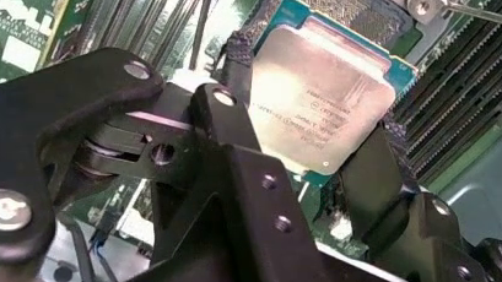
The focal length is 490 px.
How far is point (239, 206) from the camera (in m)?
0.078
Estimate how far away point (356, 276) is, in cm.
8.7
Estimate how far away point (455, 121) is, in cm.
19.8
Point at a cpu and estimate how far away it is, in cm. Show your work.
Pixel: (327, 93)
Opposite edges: (249, 53), (371, 130)
Span in the image = sqrt((371 - 249)**2 + (130 - 53)**2) = 144 px
Actual span ~ 4.5 cm
Depth = focal length * actual span / span in the image = 490 * 4.5 / 144 = 15.3 cm
